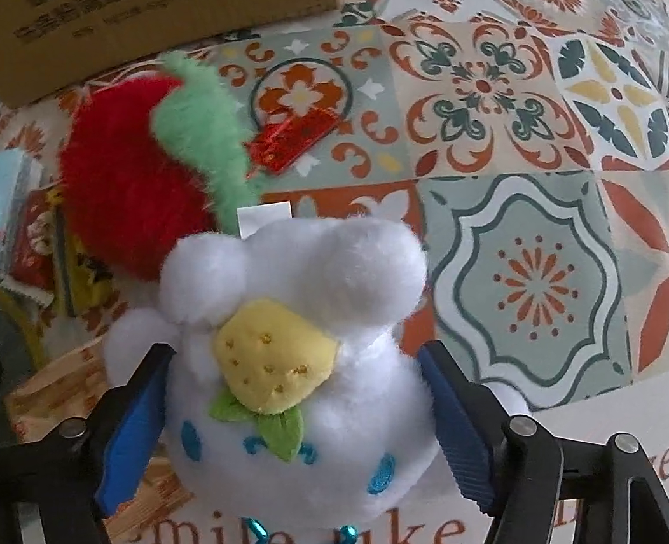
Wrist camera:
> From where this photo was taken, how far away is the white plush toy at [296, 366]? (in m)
0.080 metres.
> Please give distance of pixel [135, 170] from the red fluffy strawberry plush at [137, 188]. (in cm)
0.6 centimetres.
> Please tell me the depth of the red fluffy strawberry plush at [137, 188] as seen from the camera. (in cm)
10.7 centimetres.
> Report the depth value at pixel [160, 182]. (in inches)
4.3 inches.
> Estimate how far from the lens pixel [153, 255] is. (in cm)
12.2 centimetres.
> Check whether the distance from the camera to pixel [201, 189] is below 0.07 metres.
No.
